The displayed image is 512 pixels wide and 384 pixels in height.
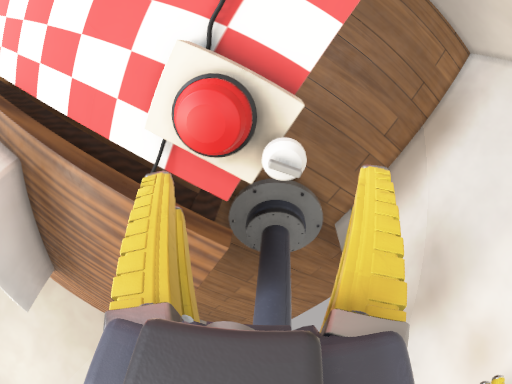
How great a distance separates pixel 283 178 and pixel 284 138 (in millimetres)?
43

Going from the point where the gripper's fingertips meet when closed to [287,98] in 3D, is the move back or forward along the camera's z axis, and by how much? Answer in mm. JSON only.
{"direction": "forward", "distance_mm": 69}

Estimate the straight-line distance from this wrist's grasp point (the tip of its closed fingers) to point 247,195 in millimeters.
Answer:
993

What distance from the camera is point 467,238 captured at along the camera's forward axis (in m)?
0.467

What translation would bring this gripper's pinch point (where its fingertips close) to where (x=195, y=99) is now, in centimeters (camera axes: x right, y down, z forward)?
(-6.3, -8.9, 4.2)

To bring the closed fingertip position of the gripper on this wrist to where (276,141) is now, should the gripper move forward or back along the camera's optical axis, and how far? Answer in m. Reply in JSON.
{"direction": "forward", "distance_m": 0.074}

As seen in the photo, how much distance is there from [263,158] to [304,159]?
0.142 ft

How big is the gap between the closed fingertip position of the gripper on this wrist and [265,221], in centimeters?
97.0

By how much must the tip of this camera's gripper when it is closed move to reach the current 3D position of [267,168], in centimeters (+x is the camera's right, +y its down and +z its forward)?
(0.6, -2.6, 8.3)

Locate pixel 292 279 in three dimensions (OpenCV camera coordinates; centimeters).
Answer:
(28.8, 69.0, 161.5)

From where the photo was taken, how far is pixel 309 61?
0.219m

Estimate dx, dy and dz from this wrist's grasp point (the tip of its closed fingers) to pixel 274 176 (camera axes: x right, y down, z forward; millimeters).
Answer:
(14, -18, 86)

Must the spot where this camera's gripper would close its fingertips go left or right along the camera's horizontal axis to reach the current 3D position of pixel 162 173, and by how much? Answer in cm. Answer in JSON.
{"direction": "left", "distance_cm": 6.8}

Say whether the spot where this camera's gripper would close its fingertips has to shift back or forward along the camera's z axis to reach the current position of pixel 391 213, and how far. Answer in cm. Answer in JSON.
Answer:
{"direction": "back", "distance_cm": 6.2}

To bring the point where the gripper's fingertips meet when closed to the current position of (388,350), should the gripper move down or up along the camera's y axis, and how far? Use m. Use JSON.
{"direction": "down", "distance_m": 0.038}

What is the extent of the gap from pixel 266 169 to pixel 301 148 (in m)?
0.043

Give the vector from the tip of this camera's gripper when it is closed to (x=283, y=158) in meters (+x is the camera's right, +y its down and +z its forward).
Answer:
(0.022, -0.035, 0.072)

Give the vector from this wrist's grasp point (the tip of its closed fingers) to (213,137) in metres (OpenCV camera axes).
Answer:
(-0.048, -0.055, 0.061)

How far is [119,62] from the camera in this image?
0.226 meters

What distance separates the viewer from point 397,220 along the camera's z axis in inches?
3.18
